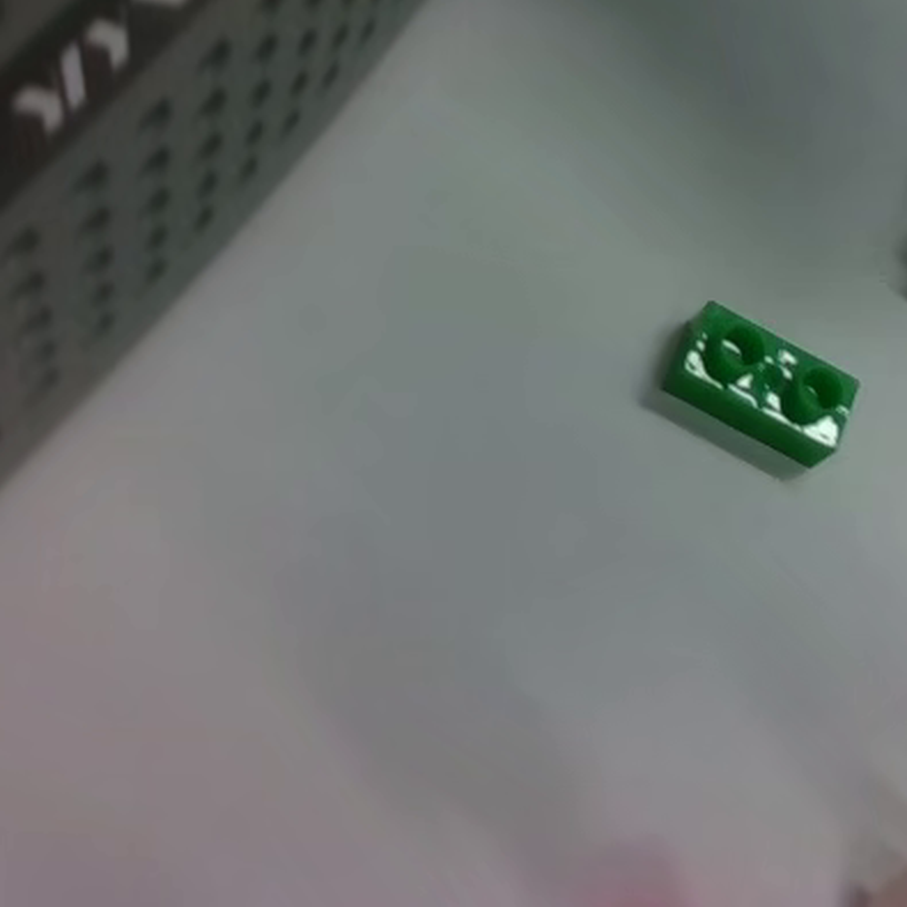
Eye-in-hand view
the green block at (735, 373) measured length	3.2 centimeters
